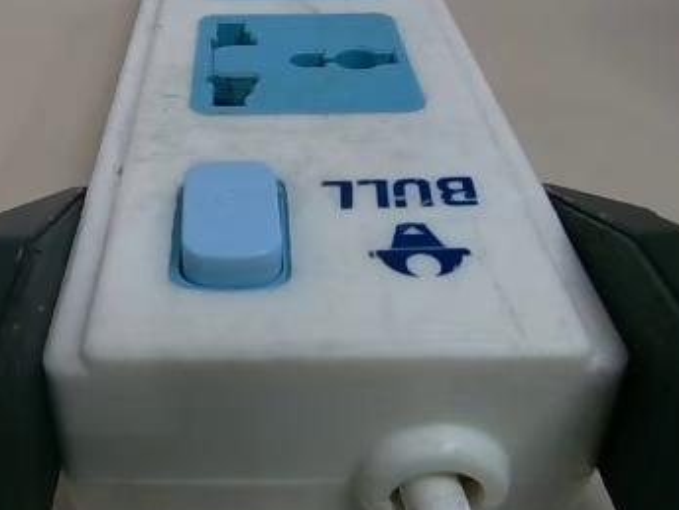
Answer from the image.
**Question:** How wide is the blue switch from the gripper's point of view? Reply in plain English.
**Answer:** The width of the blue switch is 1.2 cm.

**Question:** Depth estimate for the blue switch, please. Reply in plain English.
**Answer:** The camera sees the blue switch at a depth of 8.1 cm.

